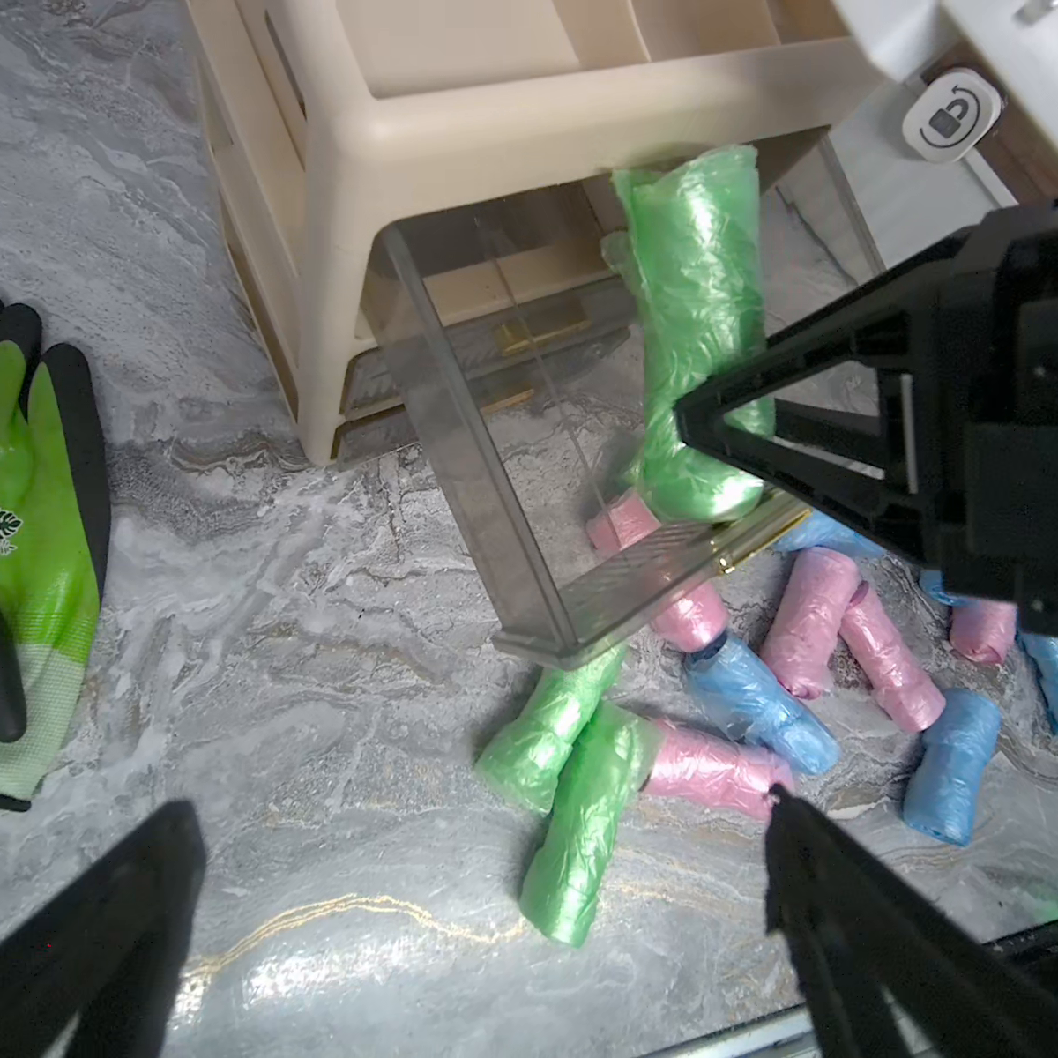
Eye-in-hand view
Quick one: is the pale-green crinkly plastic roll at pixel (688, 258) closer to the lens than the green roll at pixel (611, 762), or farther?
Closer.

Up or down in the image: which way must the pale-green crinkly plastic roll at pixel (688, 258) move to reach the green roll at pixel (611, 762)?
Down.

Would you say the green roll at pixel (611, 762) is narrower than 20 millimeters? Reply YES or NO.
NO.

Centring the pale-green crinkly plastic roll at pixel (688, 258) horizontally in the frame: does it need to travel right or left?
Left.

